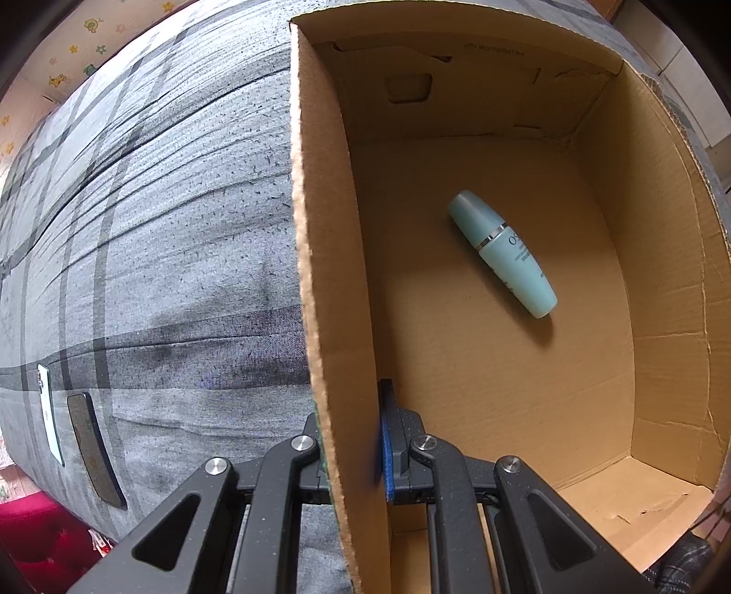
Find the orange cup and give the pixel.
not in frame
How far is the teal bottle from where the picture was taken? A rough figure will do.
14 cm
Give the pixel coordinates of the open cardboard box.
(320, 229)
